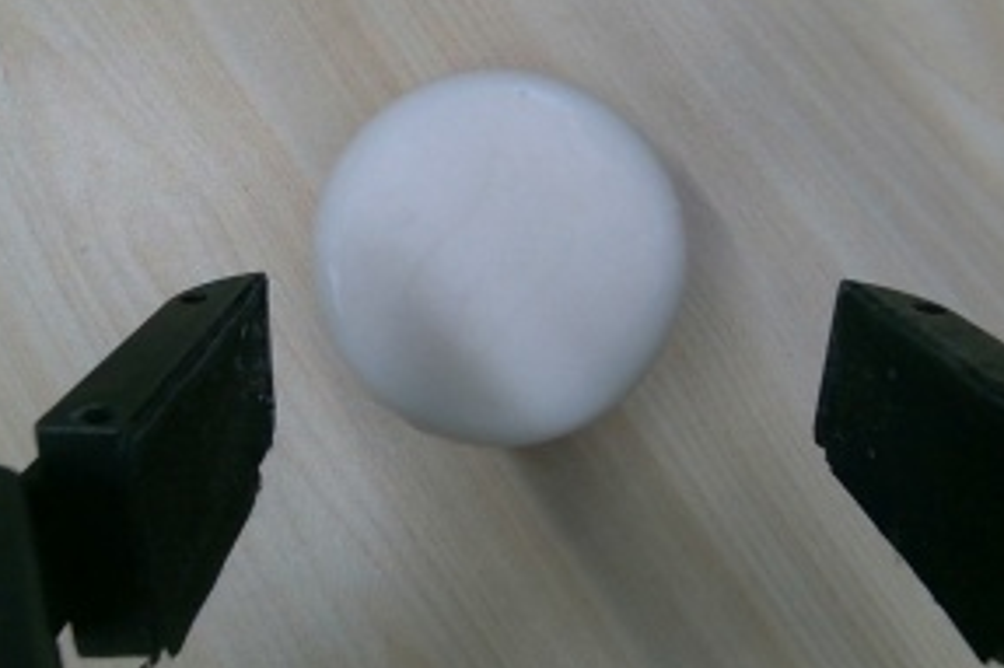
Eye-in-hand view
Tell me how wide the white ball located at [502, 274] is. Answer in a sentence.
To fit around the white ball located at [502, 274], the fingers should spread 6 centimetres.

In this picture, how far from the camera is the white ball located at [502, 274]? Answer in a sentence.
The camera is separated from the white ball located at [502, 274] by 12 centimetres.

